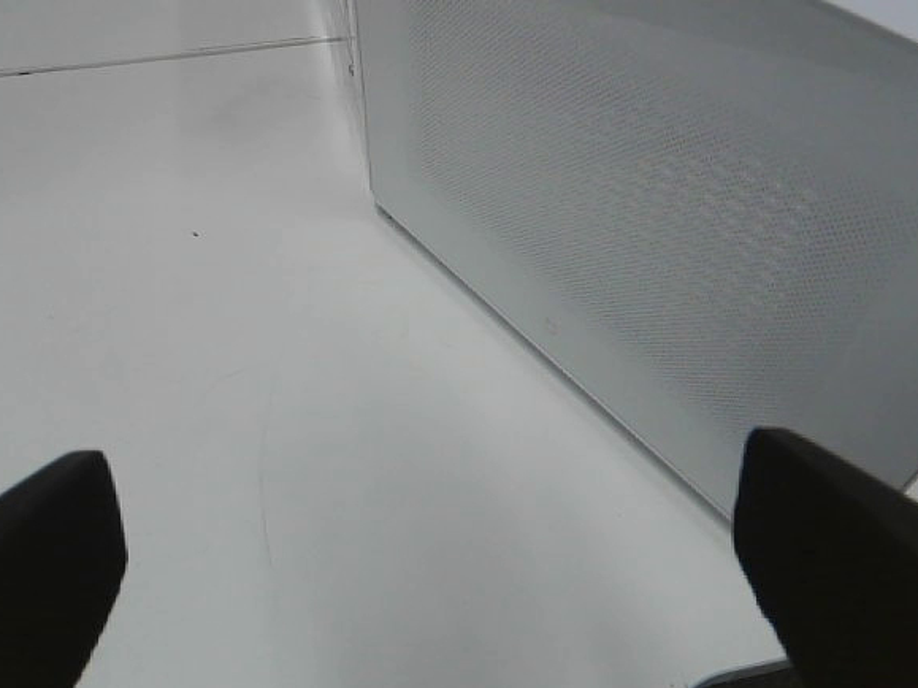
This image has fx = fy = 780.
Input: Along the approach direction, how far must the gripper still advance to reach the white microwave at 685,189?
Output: around 7.9 inches
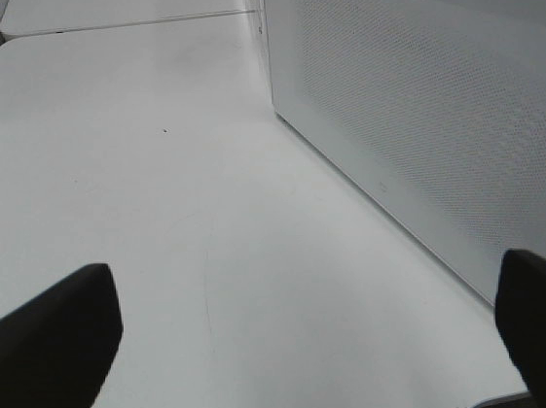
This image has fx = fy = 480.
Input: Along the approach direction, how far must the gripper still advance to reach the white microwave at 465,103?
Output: around 7.8 inches
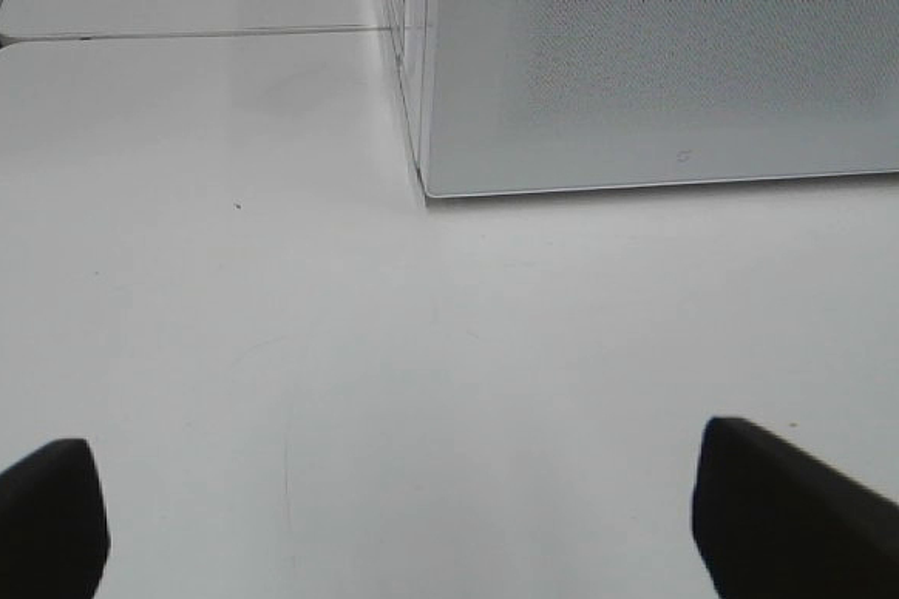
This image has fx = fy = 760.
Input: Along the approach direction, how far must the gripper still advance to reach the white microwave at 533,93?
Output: around 16.0 inches
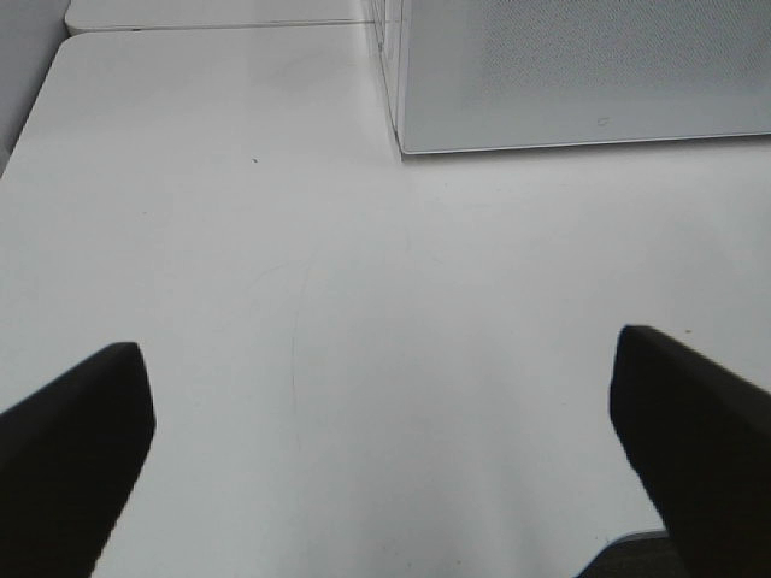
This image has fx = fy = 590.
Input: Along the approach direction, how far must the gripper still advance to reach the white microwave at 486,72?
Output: around 15.1 inches
